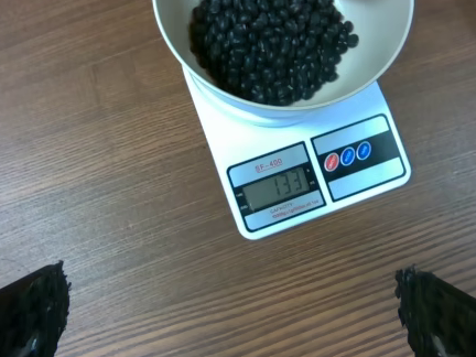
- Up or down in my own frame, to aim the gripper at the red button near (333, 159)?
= down
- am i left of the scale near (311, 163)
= Yes.
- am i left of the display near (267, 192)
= Yes.
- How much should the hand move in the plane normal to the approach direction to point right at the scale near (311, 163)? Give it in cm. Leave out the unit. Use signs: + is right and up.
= (5.6, -5.8)
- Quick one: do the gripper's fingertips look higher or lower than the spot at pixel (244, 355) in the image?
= Higher.
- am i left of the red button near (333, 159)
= Yes.
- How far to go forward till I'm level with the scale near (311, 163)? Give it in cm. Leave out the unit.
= 19.0
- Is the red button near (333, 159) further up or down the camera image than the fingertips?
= Up.
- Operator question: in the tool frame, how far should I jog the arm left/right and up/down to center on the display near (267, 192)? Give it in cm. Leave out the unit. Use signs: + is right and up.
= (2.0, -7.7)
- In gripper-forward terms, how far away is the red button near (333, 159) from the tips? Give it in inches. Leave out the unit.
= 7.6
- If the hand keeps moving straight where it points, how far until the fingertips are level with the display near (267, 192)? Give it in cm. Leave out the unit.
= 17.7
